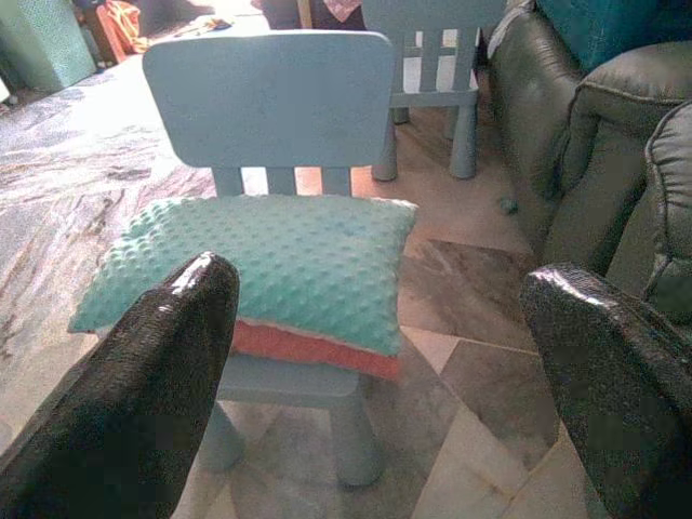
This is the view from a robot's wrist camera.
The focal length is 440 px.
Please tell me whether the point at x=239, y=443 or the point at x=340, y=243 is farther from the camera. I'd go with the point at x=239, y=443.
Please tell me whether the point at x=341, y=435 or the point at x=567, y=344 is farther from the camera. I'd go with the point at x=341, y=435.
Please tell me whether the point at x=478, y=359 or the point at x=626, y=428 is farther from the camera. I'd go with the point at x=478, y=359.
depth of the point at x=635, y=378 Around 0.066 metres.
